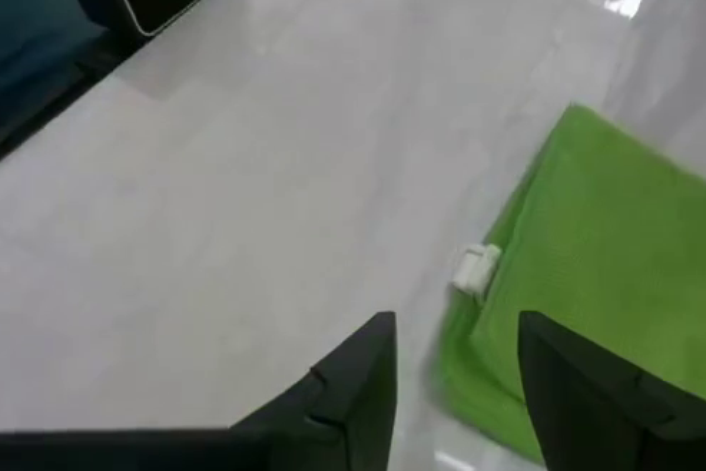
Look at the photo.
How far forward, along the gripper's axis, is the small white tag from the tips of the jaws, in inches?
3.1 in

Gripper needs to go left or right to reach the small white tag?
right

